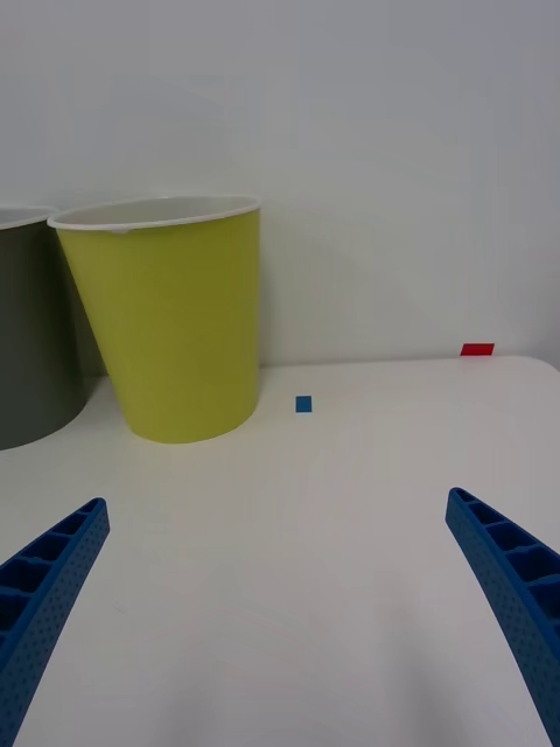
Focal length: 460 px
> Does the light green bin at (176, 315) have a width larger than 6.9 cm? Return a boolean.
true
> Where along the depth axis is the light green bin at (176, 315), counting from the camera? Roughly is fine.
Somewhere near 41 cm.
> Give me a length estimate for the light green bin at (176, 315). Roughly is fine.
28 cm, roughly.
